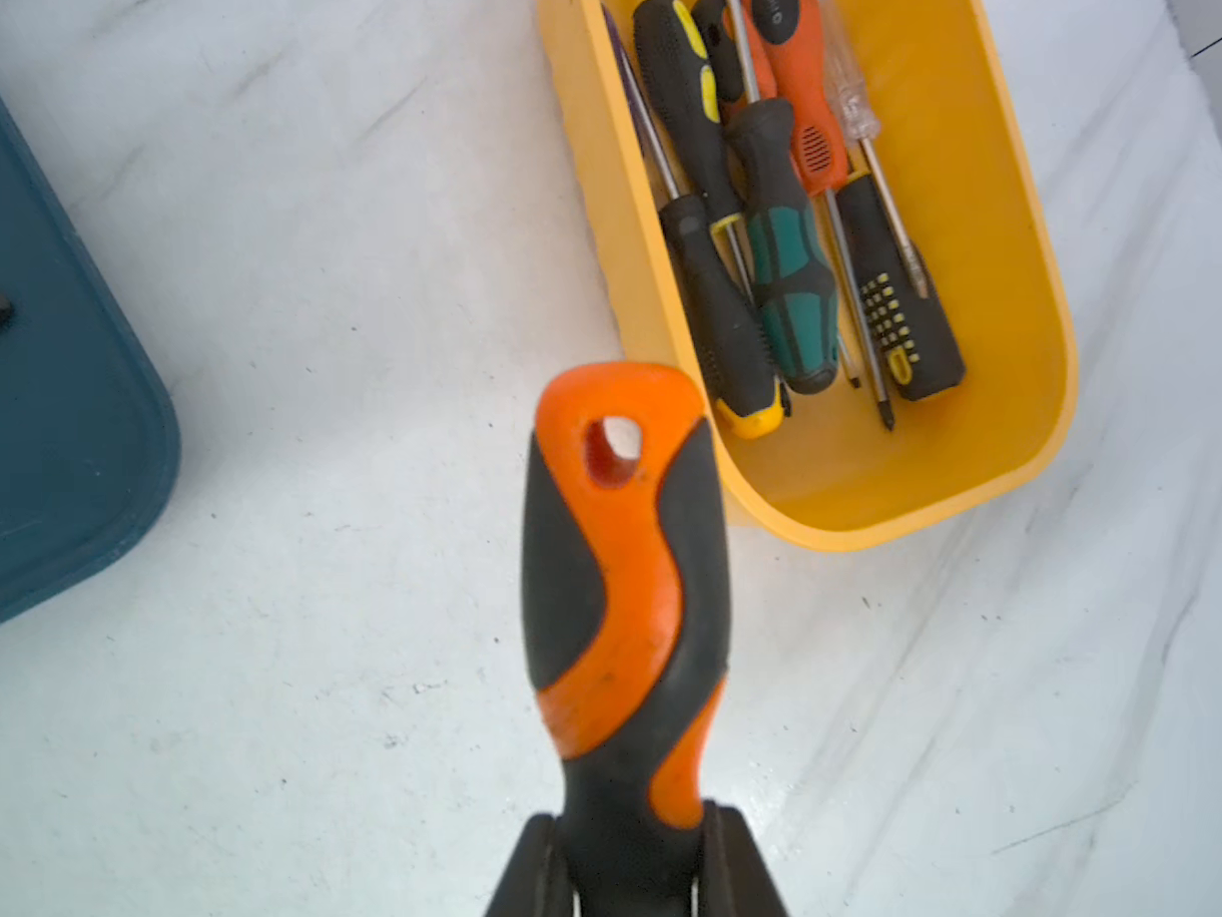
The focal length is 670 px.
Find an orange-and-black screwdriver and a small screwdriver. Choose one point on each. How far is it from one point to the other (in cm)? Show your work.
Orange-and-black screwdriver: at (623, 537), depth ~ 7.0 cm
Small screwdriver: at (783, 11), depth ~ 25.3 cm
Gap in the image plane ~ 17.4 cm
Depth gap = 25.3 - 7.0 = 18.3 cm
Distance = sqrt(gap in the image plane**2 + depth gap**2) = sqrt(17.4**2 + 18.3**2) = 25.3 cm
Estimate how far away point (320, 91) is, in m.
0.219
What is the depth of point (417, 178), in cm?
22.8
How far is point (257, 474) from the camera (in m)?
0.200
